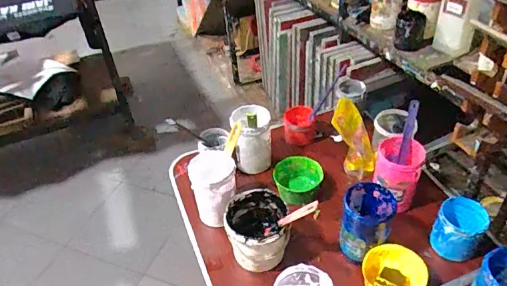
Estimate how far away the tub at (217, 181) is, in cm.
91.3
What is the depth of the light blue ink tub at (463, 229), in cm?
82.8
